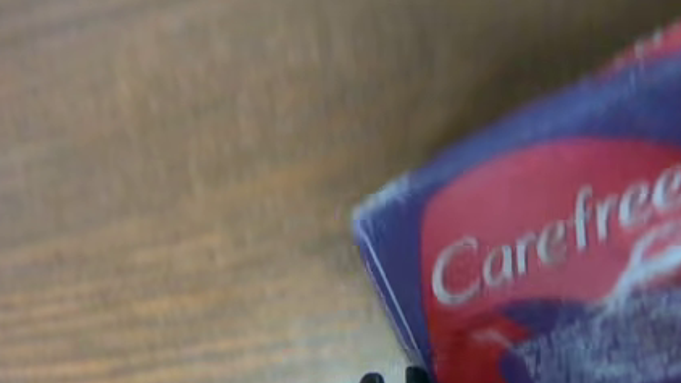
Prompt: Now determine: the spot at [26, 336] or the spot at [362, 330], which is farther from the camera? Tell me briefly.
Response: Looks like the spot at [26, 336].

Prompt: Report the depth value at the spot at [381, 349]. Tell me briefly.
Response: The depth is 14.1 cm.

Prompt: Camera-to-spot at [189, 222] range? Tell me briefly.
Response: Roughly 16.2 cm from the viewpoint.

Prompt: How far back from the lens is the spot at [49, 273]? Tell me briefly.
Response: Approximately 17.6 cm.

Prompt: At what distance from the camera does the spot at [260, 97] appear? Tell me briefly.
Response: Roughly 16.0 cm.

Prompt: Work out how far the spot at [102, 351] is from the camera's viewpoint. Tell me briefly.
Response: The spot at [102, 351] sits about 16.7 cm away.

